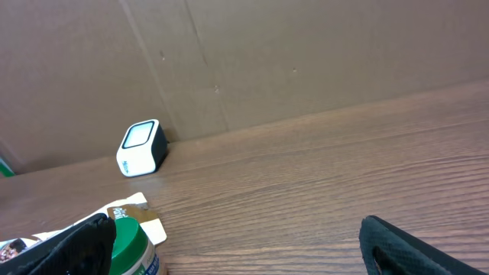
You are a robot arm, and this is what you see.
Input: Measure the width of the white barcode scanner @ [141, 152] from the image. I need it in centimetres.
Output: Roughly 11.8 centimetres.
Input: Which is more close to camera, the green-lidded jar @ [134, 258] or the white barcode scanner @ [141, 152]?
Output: The nearer one is the green-lidded jar.
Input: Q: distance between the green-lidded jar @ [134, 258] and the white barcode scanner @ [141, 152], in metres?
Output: My estimate is 0.327 metres.
